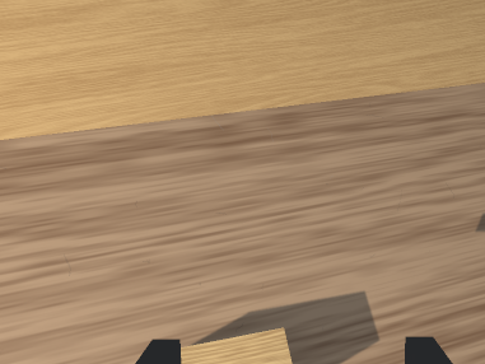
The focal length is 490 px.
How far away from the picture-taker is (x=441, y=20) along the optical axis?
1.496 ft

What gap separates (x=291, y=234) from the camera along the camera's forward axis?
32.7cm

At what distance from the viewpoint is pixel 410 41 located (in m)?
0.44

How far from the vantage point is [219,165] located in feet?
1.14

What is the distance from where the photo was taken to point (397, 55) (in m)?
0.43

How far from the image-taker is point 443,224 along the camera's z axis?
0.34 m

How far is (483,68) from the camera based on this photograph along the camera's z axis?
0.43 m

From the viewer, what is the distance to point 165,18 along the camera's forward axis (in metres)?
0.41
